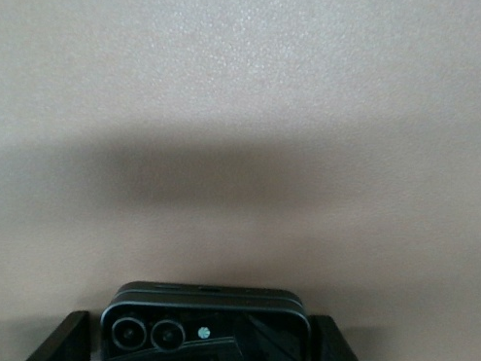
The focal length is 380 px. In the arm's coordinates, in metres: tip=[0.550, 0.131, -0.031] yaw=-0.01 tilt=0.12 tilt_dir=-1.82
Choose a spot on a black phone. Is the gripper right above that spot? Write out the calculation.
Black phone: at (184, 345)
Where the gripper would land: (200, 322)
Offset right in the picture ≈ -0.001 m
Offset up in the picture ≈ 0.014 m (measured in the arm's xy plane; from this camera angle, the point appears below the landing spot)
Picture right, in the arm's axes = (cos(yaw), sin(yaw)) = (cos(-0.01), sin(-0.01)) = (1.000, -0.010)
Picture up, in the arm's axes = (-sin(yaw), cos(yaw)) = (0.010, 1.000)
Move = offset right · picture right + offset up · picture up = -0.001 · (1.000, -0.010) + 0.014 · (0.010, 1.000) = (-0.001, 0.014) m
Target = tip + move = (0.550, 0.131) + (-0.001, 0.014) = (0.549, 0.145) m
Distance to move = √((-0.001)² + 0.014²) = 0.014 m
Lined up (within 0.02 m)? 0.014 < 0.02, so yes
